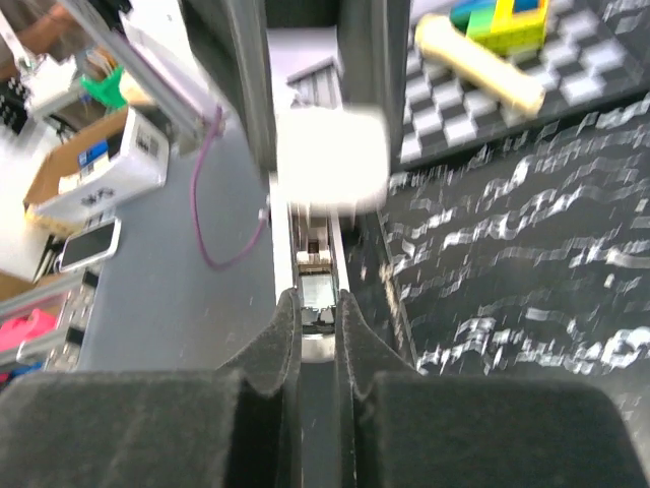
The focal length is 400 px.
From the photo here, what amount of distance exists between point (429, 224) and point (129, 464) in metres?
0.48

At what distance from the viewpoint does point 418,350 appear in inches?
16.32

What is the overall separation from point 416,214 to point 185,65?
0.32 m

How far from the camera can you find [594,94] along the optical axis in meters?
0.46

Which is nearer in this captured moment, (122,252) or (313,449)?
(313,449)

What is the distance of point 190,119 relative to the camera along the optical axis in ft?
2.49

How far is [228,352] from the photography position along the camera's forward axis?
1.684ft

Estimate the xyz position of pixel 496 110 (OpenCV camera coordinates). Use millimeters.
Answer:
(216, -174, 500)

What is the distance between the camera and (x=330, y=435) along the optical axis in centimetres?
40.7

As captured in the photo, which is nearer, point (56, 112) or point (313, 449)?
point (313, 449)

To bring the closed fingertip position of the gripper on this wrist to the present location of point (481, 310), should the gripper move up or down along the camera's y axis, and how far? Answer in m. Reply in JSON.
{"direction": "down", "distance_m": 0.044}

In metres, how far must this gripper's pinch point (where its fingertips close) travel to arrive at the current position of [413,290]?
0.32

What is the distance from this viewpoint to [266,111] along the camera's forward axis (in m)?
0.10

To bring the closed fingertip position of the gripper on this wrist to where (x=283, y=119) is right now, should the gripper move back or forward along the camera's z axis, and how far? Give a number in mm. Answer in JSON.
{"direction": "back", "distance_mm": 48}

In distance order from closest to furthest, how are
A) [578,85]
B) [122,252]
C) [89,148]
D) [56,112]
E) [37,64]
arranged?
[578,85]
[122,252]
[89,148]
[37,64]
[56,112]

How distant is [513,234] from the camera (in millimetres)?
434

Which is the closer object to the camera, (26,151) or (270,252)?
(270,252)

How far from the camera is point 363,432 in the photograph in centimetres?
5.1

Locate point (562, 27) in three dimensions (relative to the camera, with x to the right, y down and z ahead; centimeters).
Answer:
(31.5, -29.3, 52.4)

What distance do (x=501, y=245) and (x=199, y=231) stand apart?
0.46m

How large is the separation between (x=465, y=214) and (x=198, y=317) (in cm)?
38.4

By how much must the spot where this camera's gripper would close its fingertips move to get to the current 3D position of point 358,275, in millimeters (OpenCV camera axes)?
(42, 13, 344)

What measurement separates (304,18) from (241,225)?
490mm

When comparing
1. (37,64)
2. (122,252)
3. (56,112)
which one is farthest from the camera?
(56,112)

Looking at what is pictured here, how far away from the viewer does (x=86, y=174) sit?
0.77 metres

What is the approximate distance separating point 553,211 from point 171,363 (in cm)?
51.1

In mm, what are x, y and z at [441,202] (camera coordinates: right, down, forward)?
(143, -56, 492)
